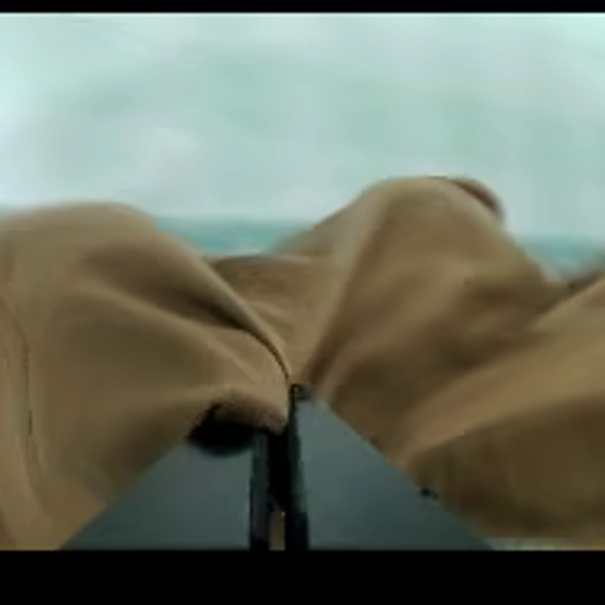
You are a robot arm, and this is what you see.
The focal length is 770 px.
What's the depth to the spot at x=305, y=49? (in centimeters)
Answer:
Somewhere near 37.8cm.
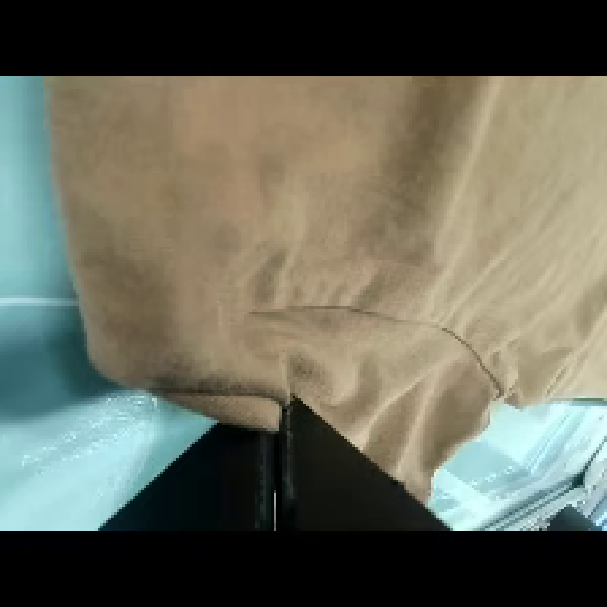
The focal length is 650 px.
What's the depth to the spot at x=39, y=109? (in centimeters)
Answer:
Somewhere near 10.2cm.
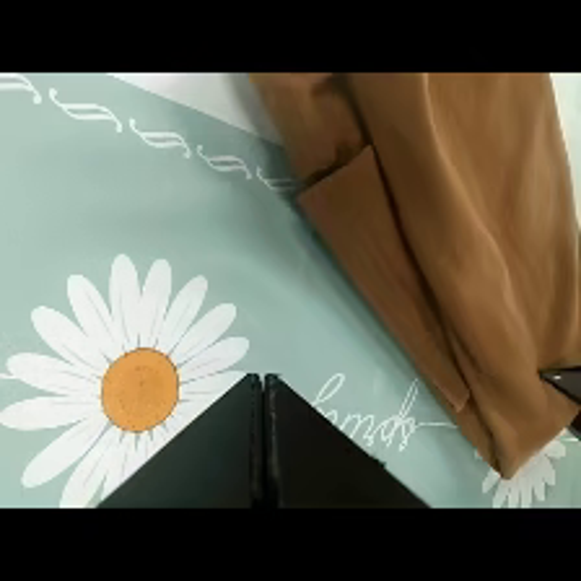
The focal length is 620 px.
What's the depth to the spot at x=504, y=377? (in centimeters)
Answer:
Somewhere near 37.2cm.
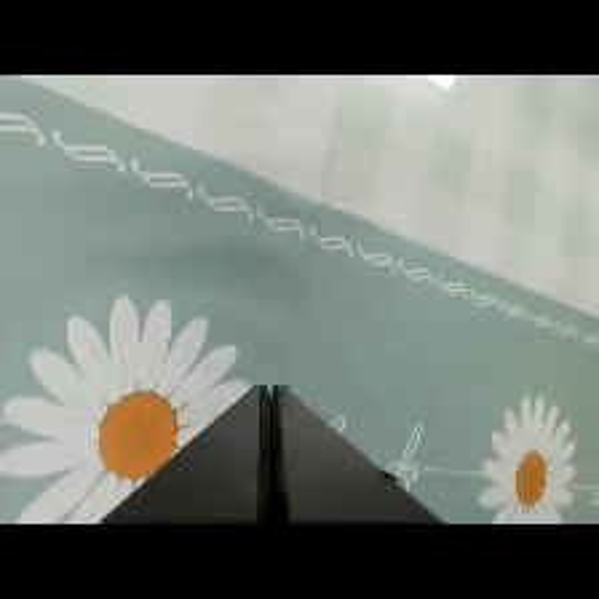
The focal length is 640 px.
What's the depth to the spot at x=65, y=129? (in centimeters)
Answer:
Somewhere near 26.3cm.
